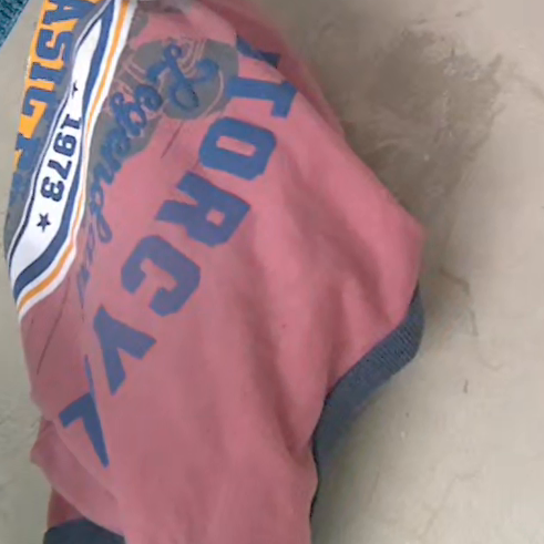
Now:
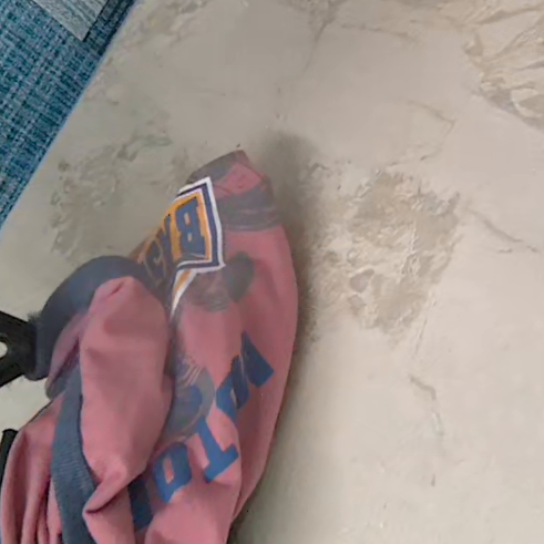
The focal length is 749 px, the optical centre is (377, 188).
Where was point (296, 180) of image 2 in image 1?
[305, 41]
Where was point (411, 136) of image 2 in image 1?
out of view
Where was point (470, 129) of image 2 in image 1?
out of view
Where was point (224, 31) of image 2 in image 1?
out of view
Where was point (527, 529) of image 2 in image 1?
out of view
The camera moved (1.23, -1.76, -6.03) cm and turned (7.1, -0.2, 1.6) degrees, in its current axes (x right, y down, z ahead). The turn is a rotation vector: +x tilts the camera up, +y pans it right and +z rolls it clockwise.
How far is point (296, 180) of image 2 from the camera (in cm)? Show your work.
In image 1: (305, 41)
Lens distortion: small, but non-square pixels can throw off triangulation
Depth ≈ 47.1 cm
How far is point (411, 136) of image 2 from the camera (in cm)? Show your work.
In image 1: out of view, so can't triangulate
Depth ≈ 43.7 cm
